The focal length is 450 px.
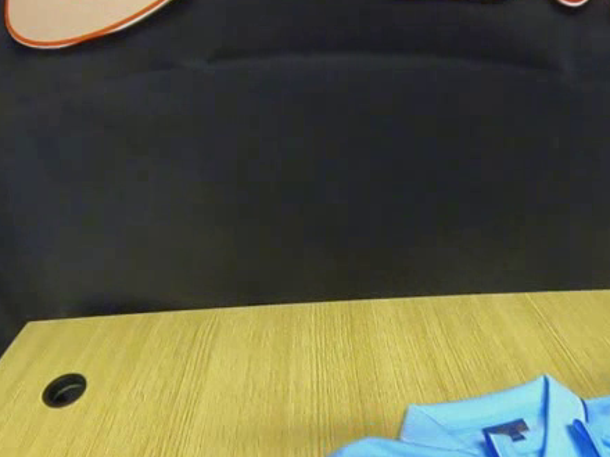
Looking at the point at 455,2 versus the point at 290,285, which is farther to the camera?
the point at 290,285

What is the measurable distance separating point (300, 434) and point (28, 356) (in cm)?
39.9

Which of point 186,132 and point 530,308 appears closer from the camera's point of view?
point 186,132

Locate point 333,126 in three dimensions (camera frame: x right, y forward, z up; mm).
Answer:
(22, 398, 107)

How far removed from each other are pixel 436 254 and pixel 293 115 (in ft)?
0.731

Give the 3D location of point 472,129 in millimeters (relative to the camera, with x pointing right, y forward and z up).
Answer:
(146, 380, 110)

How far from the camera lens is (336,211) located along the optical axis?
44.6cm

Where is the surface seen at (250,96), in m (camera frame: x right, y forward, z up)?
(-0.053, 0.392, 0.140)

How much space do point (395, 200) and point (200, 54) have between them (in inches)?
9.81

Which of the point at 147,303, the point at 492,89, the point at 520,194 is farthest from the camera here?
the point at 147,303

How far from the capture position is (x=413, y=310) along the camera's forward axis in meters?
0.499

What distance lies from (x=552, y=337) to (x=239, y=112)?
0.420 m

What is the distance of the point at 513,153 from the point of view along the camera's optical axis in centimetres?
38.6

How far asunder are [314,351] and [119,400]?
0.701 ft

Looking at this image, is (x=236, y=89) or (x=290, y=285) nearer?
(x=236, y=89)

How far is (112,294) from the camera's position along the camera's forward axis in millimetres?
537

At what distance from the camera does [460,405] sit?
329 mm

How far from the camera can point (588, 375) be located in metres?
0.347

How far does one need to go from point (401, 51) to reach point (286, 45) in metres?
0.097

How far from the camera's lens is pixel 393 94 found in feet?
1.229

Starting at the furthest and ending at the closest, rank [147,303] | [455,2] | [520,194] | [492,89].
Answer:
1. [147,303]
2. [520,194]
3. [492,89]
4. [455,2]

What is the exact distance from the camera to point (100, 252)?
502mm

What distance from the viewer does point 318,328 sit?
482 millimetres
